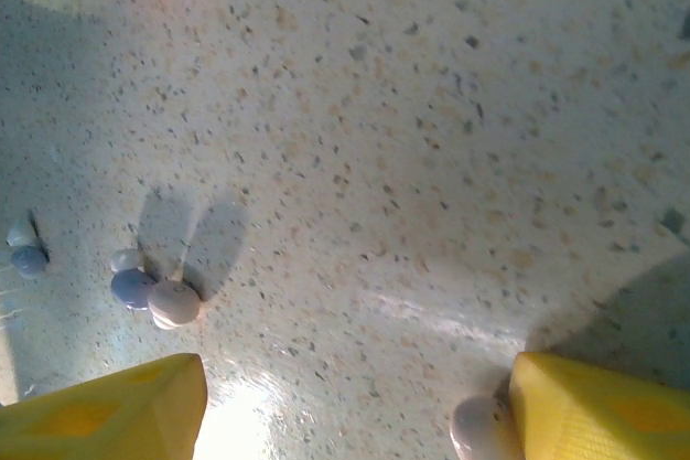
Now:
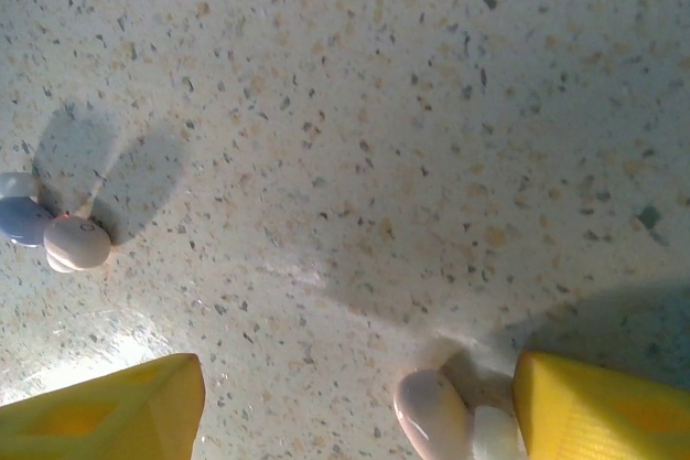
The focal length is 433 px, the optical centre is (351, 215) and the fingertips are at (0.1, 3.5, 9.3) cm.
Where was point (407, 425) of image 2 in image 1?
[464, 456]
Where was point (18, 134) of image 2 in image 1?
[124, 217]
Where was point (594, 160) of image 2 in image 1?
[602, 172]
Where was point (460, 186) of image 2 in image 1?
[478, 215]
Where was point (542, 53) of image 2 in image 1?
[529, 79]
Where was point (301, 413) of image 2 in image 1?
[376, 446]
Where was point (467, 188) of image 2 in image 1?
[486, 215]
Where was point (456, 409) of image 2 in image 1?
[512, 437]
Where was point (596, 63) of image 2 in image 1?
[583, 79]
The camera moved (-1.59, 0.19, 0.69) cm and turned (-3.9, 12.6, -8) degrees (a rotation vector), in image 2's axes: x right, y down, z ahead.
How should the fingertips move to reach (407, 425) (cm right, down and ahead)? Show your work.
In image 1: (464, 456)
Lens distortion: small
With the camera's turn undone = (464, 456) rotated by (3.9, -12.6, 8) degrees = (334, 420)
Shift in x = 334 - 407 = -73 px
Pixels from centre = 334 - 351 = -17 px
Depth = (focal length * move right - pixels from centre * move ahead) / shift = (433 * (-1.59) - (-17) * 0.69) / (-73) = (-688.47 - (-11.73)) / (-73) = -676.74 / (-73) = 9.3 cm
Right of the camera = (x - centre x) * depth / focal length = (407 - 351) * 9.3 / 433 = 1.2 cm
Down from the camera = (y - centre y) * depth / focal length = (425 - 215) * 9.3 / 433 = 4.5 cm
Offset = (right, down, depth) - fingertips = (1.2, 4.5, 9.3) - (0.1, 3.5, 9.3) = (1.1, 1.0, 0.0) cm
Is that point where the fingertips would close? yes
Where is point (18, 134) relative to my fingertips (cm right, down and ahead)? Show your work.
In image 1: (124, 217)
Lens distortion: small
With the camera's turn undone = (124, 217) rotated by (3.9, -12.6, 8) degrees = (-12, 141)
Shift in x = -12 - 18 = -30 px
Pixels from centre = -12 - 351 = -363 px
Depth = (focal length * move right - pixels from centre * move ahead) / shift = (433 * (-1.59) - (-363) * 0.69) / (-30) = (-688.47 - (-250.47)) / (-30) = -438 / (-30) = 14.6 cm
Right of the camera ≈ -11.4 cm
Down from the camera ≈ -2.8 cm
Offset = (right, down, depth) - fingertips = (-11.4, -2.8, 14.6) - (0.1, 3.5, 9.3) = (-11.5, -6.3, 5.3) cm
Is that point where the fingertips would close? no
